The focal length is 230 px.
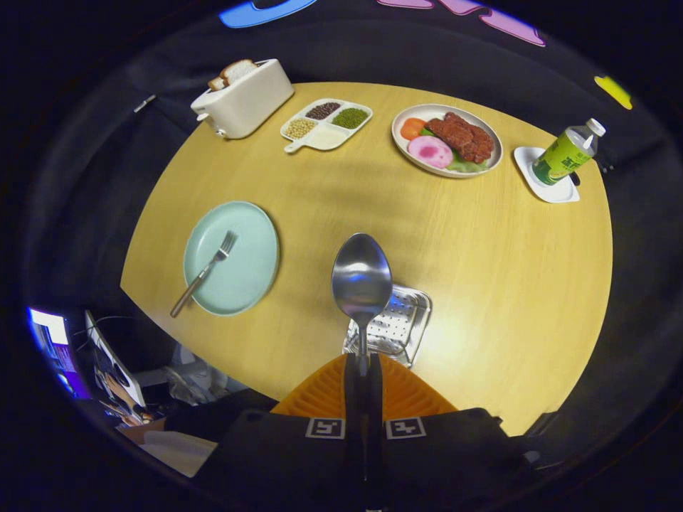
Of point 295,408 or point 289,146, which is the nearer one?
point 295,408

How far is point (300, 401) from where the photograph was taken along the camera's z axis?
84mm

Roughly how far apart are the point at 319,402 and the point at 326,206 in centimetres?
32.6

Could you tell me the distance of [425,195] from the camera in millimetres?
335

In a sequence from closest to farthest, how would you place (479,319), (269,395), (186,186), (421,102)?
(479,319) → (269,395) → (421,102) → (186,186)

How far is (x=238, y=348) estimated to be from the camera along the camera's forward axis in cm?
34.7

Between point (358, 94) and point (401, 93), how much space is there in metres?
0.102

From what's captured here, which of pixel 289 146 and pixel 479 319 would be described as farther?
pixel 289 146

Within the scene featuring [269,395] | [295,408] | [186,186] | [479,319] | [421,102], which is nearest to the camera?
[295,408]

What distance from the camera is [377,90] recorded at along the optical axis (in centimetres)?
41.9

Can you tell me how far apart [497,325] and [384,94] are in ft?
1.928

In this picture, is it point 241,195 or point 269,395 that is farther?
point 241,195

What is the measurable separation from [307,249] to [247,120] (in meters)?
0.373

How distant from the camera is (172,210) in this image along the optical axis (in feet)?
1.482

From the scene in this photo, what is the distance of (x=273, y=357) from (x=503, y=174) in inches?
20.69

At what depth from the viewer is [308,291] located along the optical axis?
0.342m

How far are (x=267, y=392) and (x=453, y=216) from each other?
1.483 feet

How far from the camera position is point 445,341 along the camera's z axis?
28.5cm

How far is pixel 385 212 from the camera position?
13.49 inches

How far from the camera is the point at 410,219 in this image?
33.3 centimetres

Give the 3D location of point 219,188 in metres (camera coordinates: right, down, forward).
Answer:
(-0.260, -0.165, 0.426)

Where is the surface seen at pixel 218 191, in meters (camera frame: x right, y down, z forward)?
(-0.260, -0.155, 0.425)

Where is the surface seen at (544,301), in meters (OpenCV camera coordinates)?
(0.320, 0.081, 0.259)
